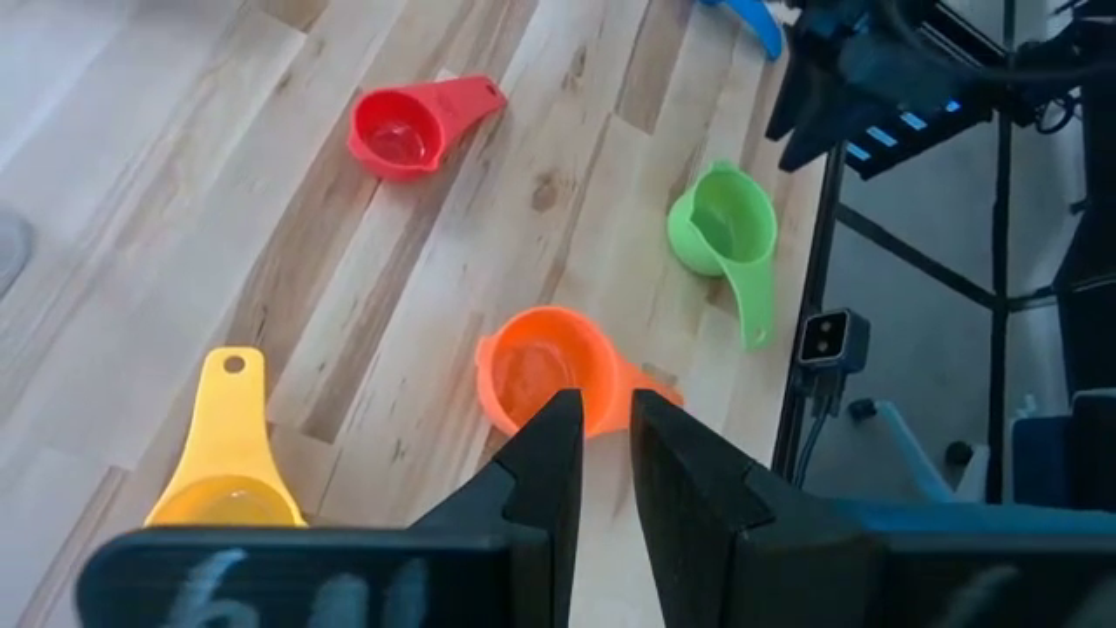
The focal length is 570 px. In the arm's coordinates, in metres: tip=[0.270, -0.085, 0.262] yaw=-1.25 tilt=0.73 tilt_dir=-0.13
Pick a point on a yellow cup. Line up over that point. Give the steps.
Yellow cup: at (229, 457)
Spot straight below the gripper: (419, 468)
Gap right in the image ~ -0.101 m
Gap up in the image ~ 0.002 m
Image right, in the arm's axes = (cos(yaw), sin(yaw)) = (cos(-1.25), sin(-1.25)) = (0.315, -0.949)
Image up, in the arm's axes = (-sin(yaw), cos(yaw)) = (0.949, 0.315)
Move = gap right * image right + gap up * image up = -0.101 * (0.315, -0.949) + 0.002 * (0.949, 0.315) = (-0.030, 0.096) m
Target = tip + move = (0.270, -0.085) + (-0.030, 0.096) = (0.240, 0.011) m
Length of the move = sqrt((-0.030)**2 + 0.096**2) = 0.101 m
Already lined up (within 0.02 m)? 0.101 >= 0.02, so no
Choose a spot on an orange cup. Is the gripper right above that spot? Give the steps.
Orange cup: at (550, 370)
Spot straight below the gripper: (419, 468)
Gap right in the image ~ 0.085 m
Gap up in the image ~ 0.068 m
Image right, in the arm's axes = (cos(yaw), sin(yaw)) = (cos(-1.25), sin(-1.25)) = (0.315, -0.949)
Image up, in the arm's axes = (-sin(yaw), cos(yaw)) = (0.949, 0.315)
Move = gap right * image right + gap up * image up = 0.085 * (0.315, -0.949) + 0.068 * (0.949, 0.315) = (0.091, -0.059) m
Target = tip + move = (0.270, -0.085) + (0.091, -0.059) = (0.361, -0.144) m
Length of the move = sqrt(0.091**2 + (-0.059)**2) = 0.108 m
Lined up (within 0.02 m)? 0.108 >= 0.02, so no
